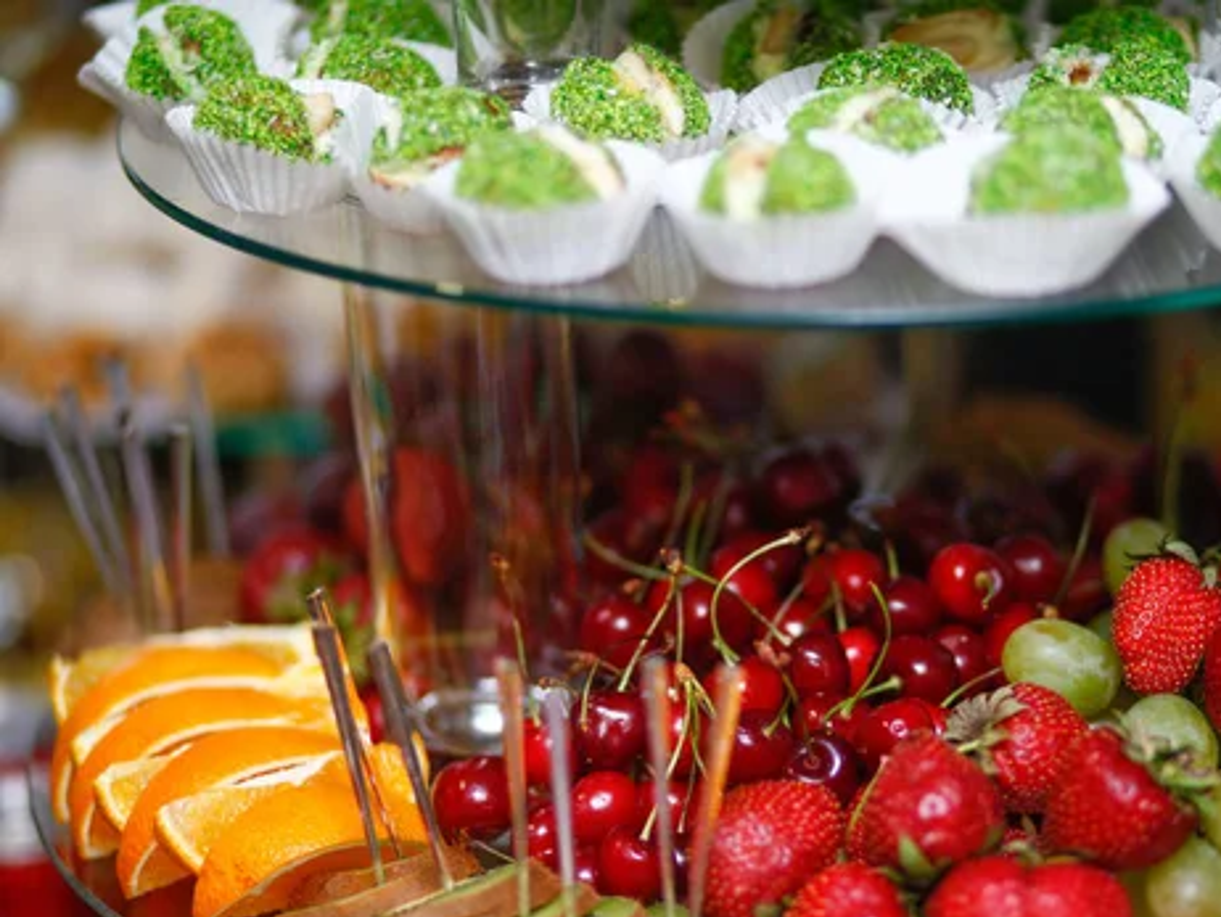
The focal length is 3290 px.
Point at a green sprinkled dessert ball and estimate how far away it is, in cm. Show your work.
Location: (537, 170)
Edge pixels: (458, 170), (619, 170)
Size in pixels = 619 - 458 = 161 px
Physical size ≈ 3.1 cm
Depth = focal length · physical size / size in pixels = 3290 · 3.1 / 161 = 63.3 cm
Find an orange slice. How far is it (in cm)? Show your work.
Location: (170, 735)
Edge pixels: (67, 802), (321, 701)
Size in pixels = √((321 - 67)² + (802 - 701)²) = 273 px
Physical size ≈ 6.2 cm
Depth = focal length · physical size / size in pixels = 3290 · 6.2 / 273 = 74.7 cm
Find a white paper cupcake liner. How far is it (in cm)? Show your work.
Location: (1008, 236)
Edge pixels: (884, 212), (1129, 241)
Size in pixels = √((1129 - 884)² + (241 - 212)²) = 247 px
Physical size ≈ 4.7 cm
Depth = focal length · physical size / size in pixels = 3290 · 4.7 / 247 = 62.6 cm
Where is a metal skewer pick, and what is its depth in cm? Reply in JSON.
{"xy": [662, 780], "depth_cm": 63.1}
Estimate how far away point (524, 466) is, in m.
0.778
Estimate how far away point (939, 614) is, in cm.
76.1
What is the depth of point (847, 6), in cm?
77.1
